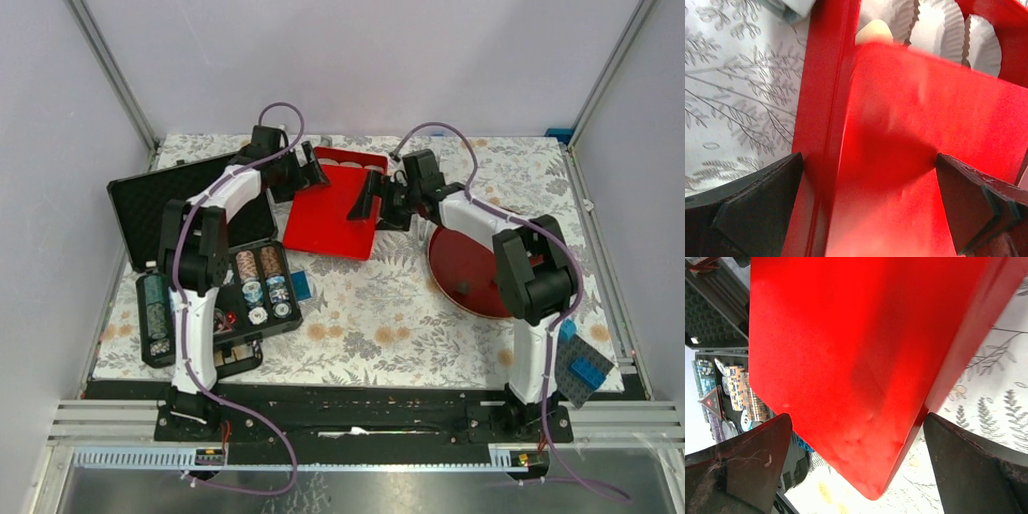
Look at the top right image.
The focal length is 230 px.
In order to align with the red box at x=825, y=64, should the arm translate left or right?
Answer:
left
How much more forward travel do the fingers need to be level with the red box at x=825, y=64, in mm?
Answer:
approximately 30 millimeters
